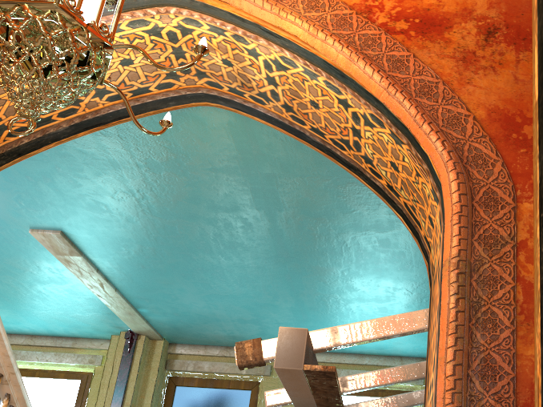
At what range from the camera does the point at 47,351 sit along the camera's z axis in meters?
11.8

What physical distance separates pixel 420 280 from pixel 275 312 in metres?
2.42

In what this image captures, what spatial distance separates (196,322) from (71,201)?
11.9ft

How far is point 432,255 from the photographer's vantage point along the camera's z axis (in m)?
4.12

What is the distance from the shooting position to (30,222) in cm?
784

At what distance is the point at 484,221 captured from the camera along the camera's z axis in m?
3.32

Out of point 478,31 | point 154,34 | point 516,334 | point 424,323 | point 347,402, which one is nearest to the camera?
point 516,334

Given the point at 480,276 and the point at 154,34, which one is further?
the point at 154,34

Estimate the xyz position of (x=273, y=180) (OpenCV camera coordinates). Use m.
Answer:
(0.02, -0.20, 6.32)

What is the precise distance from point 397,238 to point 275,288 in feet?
7.32

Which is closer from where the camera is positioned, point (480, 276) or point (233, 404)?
point (480, 276)

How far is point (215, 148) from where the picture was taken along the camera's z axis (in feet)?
19.7

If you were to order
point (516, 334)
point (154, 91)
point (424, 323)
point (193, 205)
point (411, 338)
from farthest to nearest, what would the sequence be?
point (411, 338)
point (193, 205)
point (154, 91)
point (424, 323)
point (516, 334)

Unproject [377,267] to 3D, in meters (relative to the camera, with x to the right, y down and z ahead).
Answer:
(1.21, 0.72, 7.72)

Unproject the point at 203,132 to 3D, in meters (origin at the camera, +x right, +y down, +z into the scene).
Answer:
(-0.54, -0.56, 5.81)

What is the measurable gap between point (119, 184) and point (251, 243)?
154 centimetres

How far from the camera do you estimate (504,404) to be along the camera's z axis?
2.87m

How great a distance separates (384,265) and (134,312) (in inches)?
162

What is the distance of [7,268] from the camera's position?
9208 mm

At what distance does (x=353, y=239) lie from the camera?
23.5 ft

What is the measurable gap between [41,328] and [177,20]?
26.6ft

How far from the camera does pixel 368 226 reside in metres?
6.86
